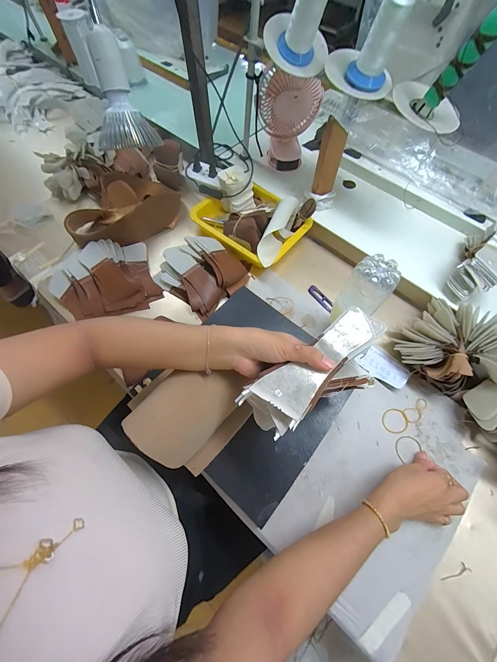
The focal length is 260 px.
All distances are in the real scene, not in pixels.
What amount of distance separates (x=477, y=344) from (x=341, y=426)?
268mm

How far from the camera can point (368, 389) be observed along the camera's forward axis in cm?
48.4

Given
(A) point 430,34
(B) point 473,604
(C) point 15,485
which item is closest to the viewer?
(C) point 15,485

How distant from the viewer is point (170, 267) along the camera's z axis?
57.1cm

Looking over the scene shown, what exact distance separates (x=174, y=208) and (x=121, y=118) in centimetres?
30.0

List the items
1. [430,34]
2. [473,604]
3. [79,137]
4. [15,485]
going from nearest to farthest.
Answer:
[15,485], [473,604], [430,34], [79,137]

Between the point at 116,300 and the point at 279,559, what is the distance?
1.730 feet

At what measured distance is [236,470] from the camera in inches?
16.22

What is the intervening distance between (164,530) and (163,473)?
0.563 feet

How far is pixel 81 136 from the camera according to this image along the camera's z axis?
0.64 meters

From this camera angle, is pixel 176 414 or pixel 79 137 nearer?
pixel 176 414

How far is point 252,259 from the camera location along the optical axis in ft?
1.88

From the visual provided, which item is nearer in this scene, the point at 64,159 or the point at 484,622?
the point at 484,622

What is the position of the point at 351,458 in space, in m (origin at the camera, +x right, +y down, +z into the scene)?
(0.174, 0.215, 0.438)

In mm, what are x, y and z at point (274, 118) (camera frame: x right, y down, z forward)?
(62, -519, 631)

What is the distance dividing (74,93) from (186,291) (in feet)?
2.91

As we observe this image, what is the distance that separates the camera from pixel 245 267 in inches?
23.79

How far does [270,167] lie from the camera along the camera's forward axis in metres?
0.70

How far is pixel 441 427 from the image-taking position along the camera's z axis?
45.5cm

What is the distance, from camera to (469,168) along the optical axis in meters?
0.68

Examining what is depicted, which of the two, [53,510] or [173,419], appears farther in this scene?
[173,419]

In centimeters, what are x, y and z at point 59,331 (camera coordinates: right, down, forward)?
(-22.7, 0.1, 31.0)

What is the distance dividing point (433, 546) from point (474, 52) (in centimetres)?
72.5
